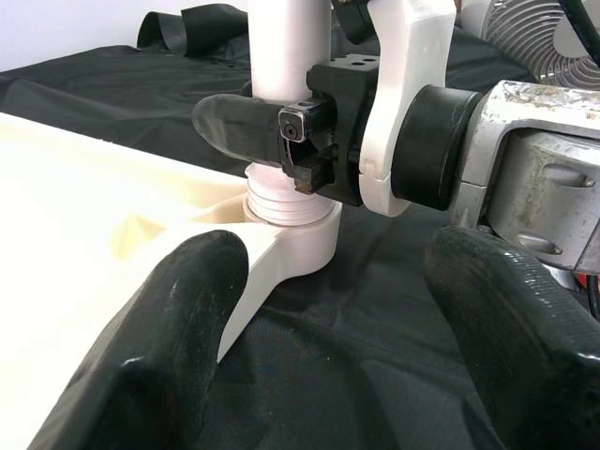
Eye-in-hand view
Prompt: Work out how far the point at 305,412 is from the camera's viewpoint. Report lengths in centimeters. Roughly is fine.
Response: 16cm

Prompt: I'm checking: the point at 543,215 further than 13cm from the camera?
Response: Nope

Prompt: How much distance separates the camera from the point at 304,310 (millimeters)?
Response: 201mm

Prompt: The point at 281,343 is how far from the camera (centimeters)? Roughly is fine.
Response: 19cm

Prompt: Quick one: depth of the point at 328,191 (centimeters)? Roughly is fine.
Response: 17cm

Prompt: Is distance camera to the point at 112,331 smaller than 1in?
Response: Nope

